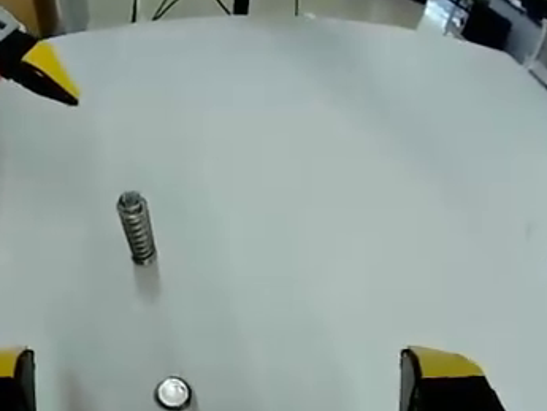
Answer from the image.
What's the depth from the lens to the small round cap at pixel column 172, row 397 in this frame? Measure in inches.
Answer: I'd estimate 4.1 in.
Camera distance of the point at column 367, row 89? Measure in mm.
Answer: Roughly 409 mm from the viewpoint.
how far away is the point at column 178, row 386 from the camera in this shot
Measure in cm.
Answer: About 10.8 cm from the camera.
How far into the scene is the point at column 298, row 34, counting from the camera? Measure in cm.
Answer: Depth: 48.1 cm.
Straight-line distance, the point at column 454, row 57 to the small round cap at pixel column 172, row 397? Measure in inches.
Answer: Roughly 28.3 in in a straight line.
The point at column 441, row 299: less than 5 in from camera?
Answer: no
